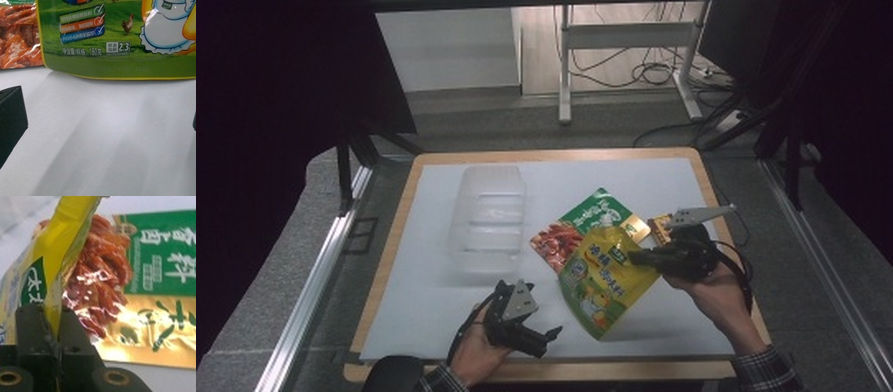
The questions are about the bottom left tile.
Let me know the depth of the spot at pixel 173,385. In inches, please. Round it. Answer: around 10in
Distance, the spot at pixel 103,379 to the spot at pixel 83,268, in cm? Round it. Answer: around 23cm
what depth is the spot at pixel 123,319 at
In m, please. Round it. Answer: around 0.27m
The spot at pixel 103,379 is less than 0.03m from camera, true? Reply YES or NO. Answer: NO
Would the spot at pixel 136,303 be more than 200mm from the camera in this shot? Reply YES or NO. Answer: YES
